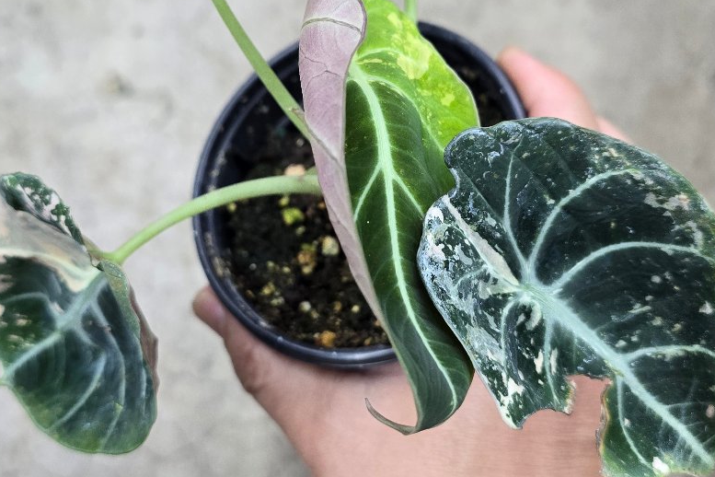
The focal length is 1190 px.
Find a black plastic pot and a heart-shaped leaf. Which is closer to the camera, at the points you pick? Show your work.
Black plastic pot: at (241, 156), depth ≈ 36.5 cm
Heart-shaped leaf: at (402, 193), depth ≈ 26.5 cm
Comparison: 26.5 < 36.5
Closer: heart-shaped leaf
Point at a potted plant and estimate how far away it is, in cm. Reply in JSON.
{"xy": [398, 217], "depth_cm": 26.4}
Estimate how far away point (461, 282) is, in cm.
25.6
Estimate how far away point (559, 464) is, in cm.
33.4
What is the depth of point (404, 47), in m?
0.286
